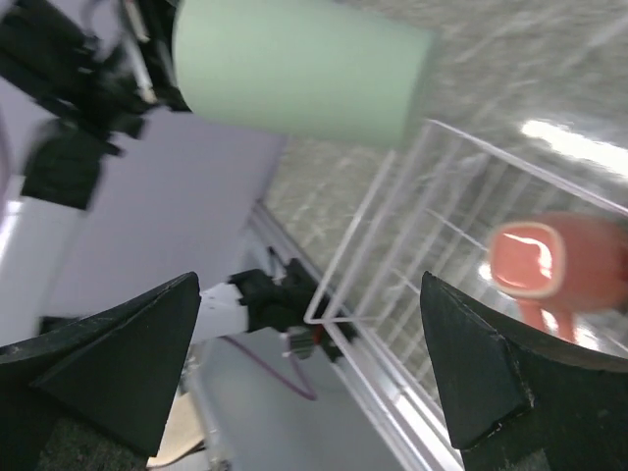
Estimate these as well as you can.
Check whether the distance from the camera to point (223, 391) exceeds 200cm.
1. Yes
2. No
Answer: 2
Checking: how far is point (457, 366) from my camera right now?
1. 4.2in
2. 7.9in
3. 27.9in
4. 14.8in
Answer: 1
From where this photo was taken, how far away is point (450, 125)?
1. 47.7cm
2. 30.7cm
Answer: 1
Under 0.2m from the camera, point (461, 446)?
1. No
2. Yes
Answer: 2
